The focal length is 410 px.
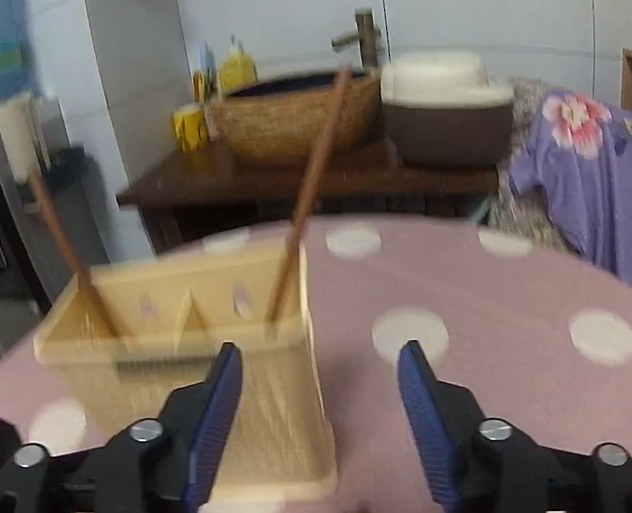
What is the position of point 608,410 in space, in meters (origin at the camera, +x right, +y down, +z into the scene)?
(0.226, 0.121, 0.243)

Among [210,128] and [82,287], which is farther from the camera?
[210,128]

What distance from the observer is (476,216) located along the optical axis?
0.717 m

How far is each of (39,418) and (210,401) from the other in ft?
1.171

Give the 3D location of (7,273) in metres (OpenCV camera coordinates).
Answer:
(-0.759, 0.047, 0.805)

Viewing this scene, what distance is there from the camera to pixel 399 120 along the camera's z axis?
64.0 cm

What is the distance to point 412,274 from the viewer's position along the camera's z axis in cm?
44.0

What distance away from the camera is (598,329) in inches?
12.42

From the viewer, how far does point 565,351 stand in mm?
305

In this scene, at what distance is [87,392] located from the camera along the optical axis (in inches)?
7.17

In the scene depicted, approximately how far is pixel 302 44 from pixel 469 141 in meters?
0.628

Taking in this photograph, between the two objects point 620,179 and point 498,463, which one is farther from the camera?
point 620,179

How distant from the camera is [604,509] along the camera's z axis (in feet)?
0.168

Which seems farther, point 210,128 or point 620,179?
point 210,128

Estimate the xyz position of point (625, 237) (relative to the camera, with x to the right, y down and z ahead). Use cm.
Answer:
(52.5, -2.9, 55.5)

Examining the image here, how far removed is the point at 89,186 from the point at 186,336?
2.892 ft

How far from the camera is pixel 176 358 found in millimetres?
167

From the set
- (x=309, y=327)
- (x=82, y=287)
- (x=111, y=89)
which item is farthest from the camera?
(x=111, y=89)

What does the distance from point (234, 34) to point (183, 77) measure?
19.5 centimetres

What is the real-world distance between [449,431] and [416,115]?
0.603 metres

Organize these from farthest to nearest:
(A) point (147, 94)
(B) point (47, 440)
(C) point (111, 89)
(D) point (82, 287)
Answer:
(A) point (147, 94) > (C) point (111, 89) > (B) point (47, 440) > (D) point (82, 287)

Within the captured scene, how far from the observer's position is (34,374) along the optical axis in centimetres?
37.1

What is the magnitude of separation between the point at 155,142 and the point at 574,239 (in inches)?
37.98
